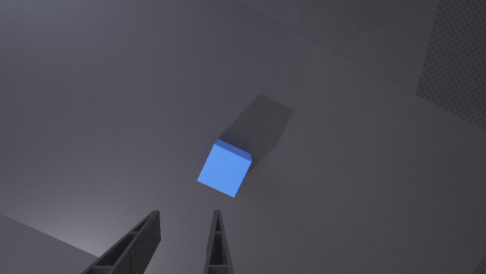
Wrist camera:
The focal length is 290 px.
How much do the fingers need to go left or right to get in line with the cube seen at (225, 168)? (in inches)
right 0.6 in

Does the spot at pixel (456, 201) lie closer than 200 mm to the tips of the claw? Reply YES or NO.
NO

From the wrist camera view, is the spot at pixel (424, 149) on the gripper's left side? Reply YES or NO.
NO

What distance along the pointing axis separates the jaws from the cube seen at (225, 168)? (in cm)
11.6 cm

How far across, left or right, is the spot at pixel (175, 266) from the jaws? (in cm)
left 4.3 cm

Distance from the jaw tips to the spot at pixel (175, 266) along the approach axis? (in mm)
151 mm

